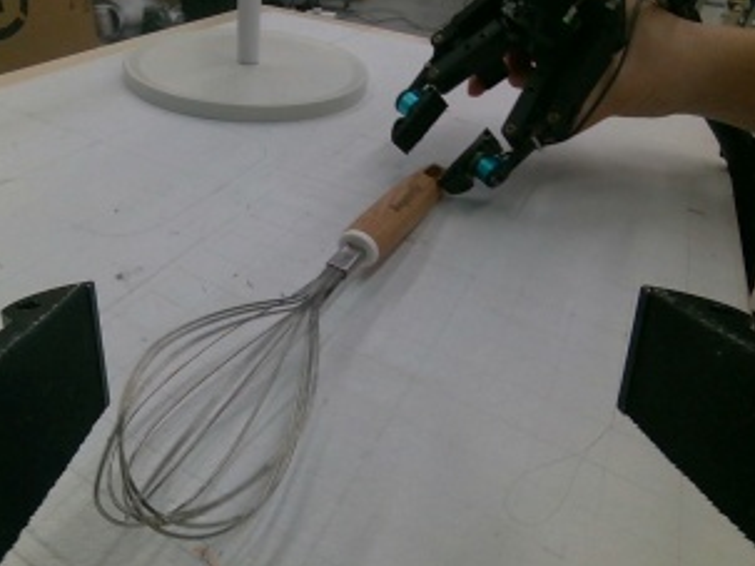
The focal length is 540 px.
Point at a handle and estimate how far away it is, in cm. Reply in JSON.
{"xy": [387, 220], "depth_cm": 26.7}
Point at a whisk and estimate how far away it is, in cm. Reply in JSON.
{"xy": [215, 402], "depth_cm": 19.6}
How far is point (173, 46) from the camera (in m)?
0.493
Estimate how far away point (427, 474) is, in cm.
17.9
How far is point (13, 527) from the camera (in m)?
0.069
